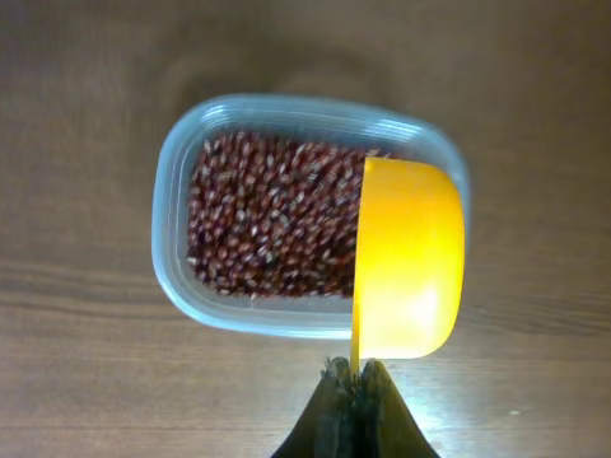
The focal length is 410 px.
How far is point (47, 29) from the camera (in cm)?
24.6
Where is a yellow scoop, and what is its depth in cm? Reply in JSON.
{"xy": [409, 267], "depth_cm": 9.3}
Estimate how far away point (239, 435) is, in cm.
27.9
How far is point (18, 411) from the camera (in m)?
0.249
